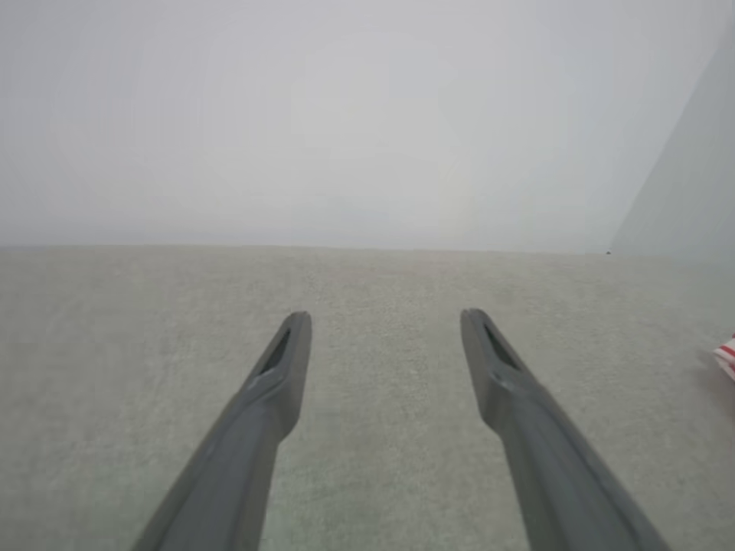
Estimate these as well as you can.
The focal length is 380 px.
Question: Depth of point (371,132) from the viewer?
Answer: 45.9cm.

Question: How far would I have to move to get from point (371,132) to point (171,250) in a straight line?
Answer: 26.8cm.

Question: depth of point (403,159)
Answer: 49.1cm.

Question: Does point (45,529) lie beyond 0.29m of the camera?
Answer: No.

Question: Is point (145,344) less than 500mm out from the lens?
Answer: Yes.

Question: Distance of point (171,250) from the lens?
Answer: 31.6cm.

